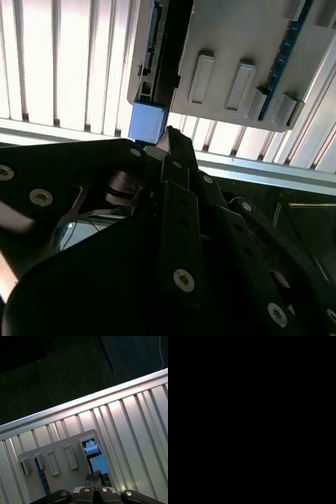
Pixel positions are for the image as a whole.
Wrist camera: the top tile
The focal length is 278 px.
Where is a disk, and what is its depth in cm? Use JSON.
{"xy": [145, 122], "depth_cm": 18.5}
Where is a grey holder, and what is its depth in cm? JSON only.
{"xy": [240, 36], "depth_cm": 29.0}
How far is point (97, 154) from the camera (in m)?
0.102
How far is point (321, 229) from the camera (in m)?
1.347
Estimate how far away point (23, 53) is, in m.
0.310
